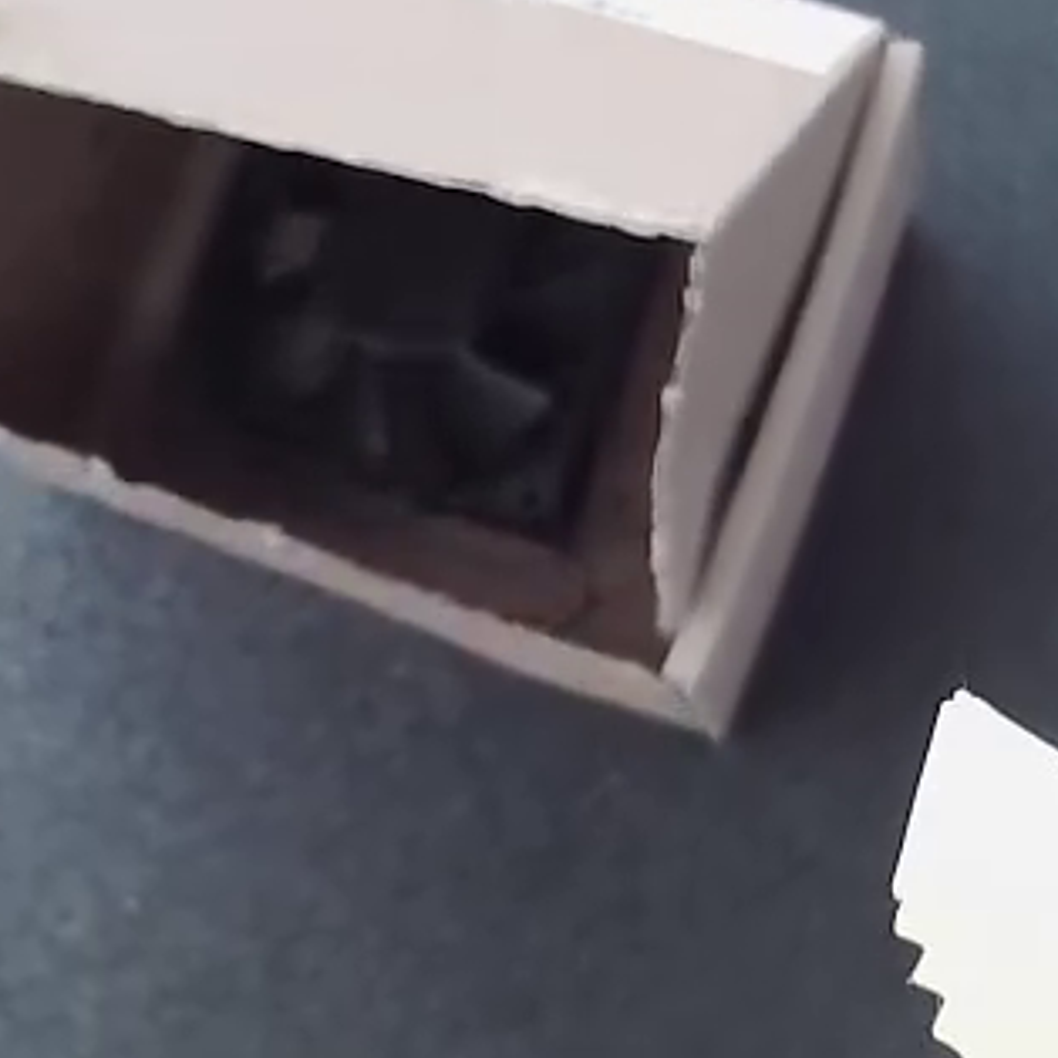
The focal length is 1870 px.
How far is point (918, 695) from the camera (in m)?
0.363
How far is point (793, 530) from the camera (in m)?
0.351
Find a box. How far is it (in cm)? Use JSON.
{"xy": [153, 15], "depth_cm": 29.5}
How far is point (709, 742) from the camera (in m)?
0.375
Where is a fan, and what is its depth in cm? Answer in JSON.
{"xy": [429, 335], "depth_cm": 37.3}
